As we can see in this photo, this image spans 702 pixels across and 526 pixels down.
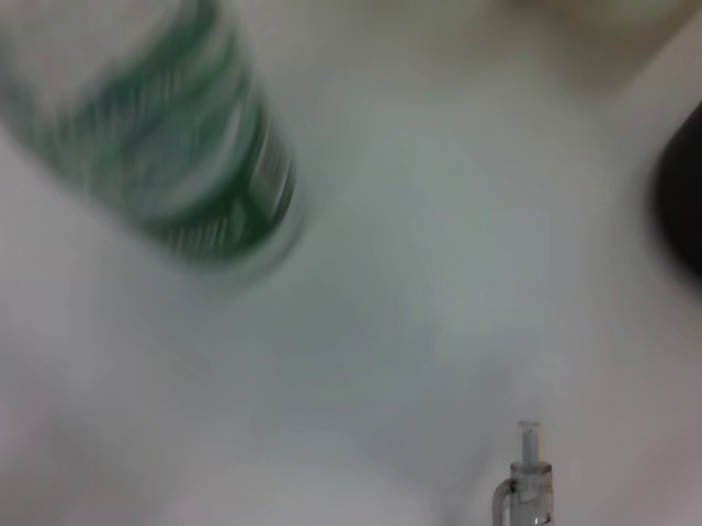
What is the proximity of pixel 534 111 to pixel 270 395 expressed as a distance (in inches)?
5.82

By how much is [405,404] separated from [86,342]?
0.124m

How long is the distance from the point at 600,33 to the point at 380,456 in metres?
0.182

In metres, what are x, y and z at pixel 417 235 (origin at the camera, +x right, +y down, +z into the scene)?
(0.022, -0.011, 0.253)

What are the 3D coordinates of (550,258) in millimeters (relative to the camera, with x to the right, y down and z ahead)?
(71, -2, 246)

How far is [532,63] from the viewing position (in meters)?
0.262

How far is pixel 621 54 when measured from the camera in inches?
10.20

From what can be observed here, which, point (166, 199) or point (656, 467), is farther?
point (656, 467)

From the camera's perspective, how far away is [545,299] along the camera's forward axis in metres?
0.243

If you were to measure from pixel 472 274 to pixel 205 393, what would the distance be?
0.356 ft

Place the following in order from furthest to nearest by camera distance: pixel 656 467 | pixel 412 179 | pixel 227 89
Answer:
1. pixel 412 179
2. pixel 656 467
3. pixel 227 89

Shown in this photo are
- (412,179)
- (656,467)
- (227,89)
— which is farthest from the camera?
(412,179)

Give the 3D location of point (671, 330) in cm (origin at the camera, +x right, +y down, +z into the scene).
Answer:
(11.1, 2.3, 23.7)

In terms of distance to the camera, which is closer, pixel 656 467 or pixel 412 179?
pixel 656 467

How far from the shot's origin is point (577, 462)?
230 mm

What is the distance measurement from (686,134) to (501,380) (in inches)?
4.44

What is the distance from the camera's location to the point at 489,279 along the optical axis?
0.809ft

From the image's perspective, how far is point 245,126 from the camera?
0.579 feet

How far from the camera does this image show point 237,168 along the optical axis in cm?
18.1

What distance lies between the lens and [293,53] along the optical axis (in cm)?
27.3

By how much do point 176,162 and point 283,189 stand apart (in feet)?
0.180

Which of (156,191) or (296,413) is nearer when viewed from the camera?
(156,191)

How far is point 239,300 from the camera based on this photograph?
0.254 m
